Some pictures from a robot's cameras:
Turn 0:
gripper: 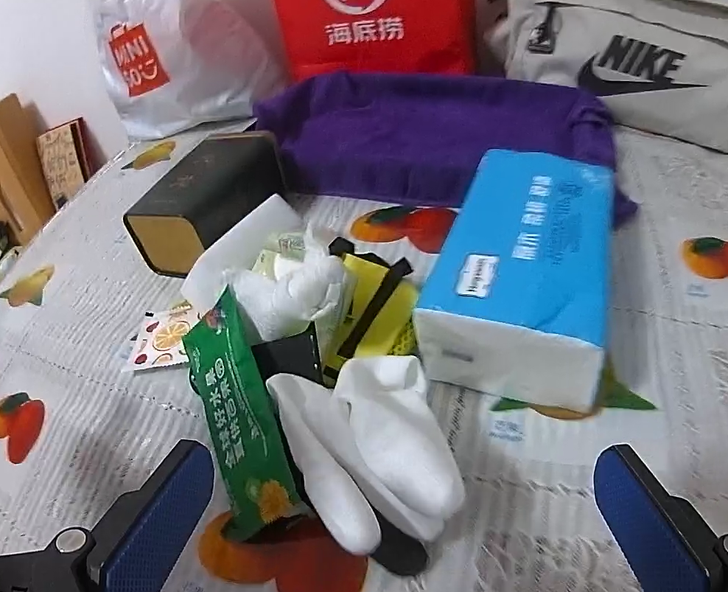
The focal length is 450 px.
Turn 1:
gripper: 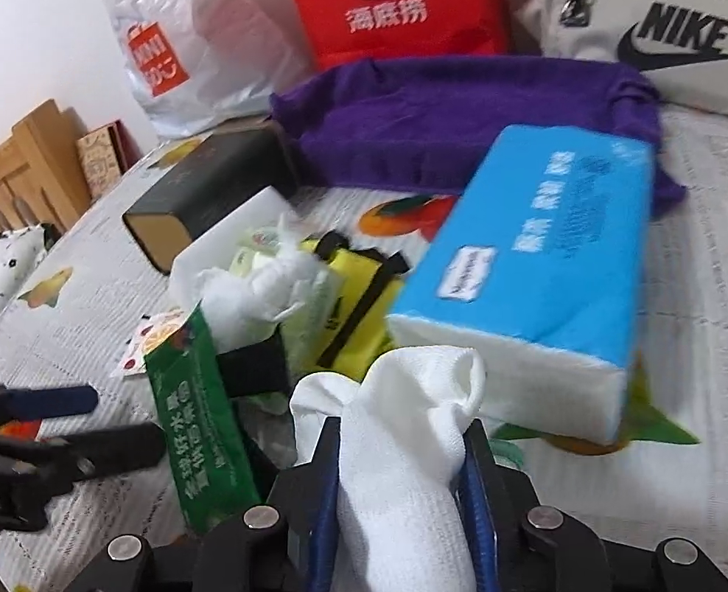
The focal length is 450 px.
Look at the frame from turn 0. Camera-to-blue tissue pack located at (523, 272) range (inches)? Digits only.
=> 7.9
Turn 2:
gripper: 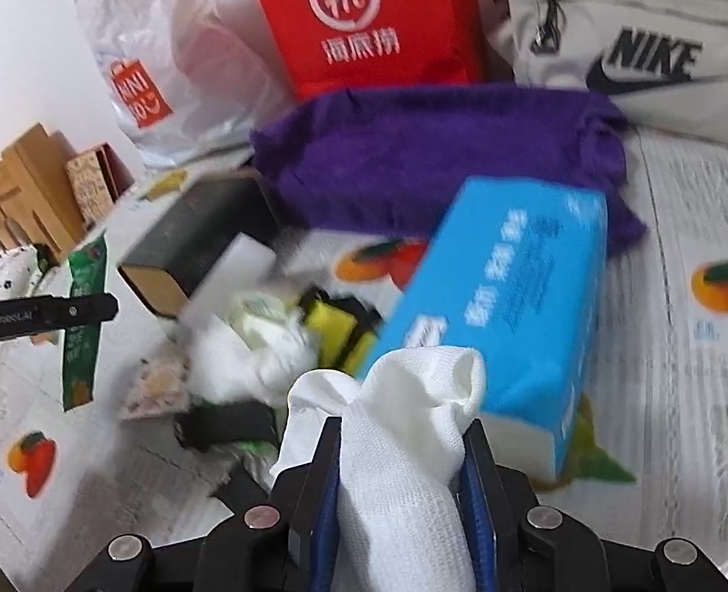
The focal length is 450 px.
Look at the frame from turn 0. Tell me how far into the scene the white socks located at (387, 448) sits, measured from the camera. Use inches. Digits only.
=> 6.5
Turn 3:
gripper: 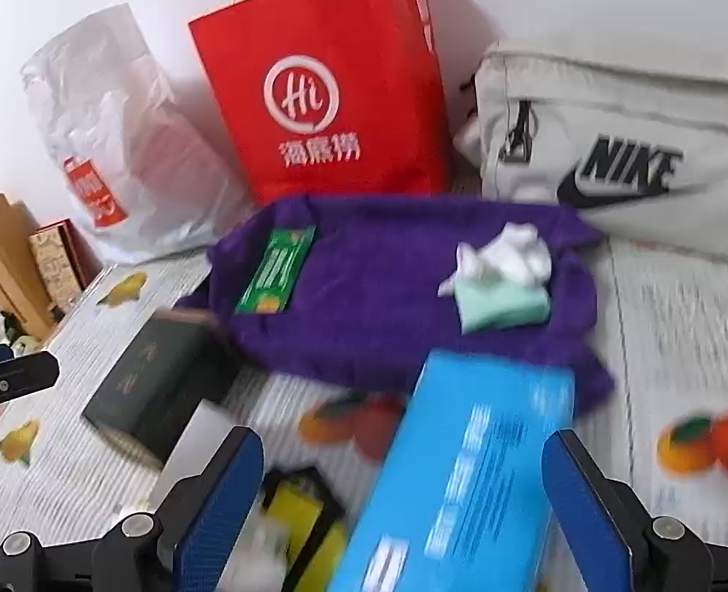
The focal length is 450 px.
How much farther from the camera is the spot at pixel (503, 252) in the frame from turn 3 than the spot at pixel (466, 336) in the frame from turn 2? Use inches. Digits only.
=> 6.0
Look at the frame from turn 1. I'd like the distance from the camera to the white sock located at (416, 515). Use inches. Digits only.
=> 3.0
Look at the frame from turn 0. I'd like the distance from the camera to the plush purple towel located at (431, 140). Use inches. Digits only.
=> 16.6
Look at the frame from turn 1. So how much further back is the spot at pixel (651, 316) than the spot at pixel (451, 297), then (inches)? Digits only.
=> 1.2
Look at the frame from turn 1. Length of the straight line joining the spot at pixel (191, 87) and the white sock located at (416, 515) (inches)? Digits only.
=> 22.2
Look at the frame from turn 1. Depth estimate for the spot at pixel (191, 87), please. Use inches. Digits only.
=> 19.5
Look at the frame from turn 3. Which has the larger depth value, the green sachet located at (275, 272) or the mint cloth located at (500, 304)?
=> green sachet
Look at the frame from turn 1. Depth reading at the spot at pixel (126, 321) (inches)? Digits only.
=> 12.3
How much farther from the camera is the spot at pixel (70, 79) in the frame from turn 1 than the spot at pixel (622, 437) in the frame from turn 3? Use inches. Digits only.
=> 21.4
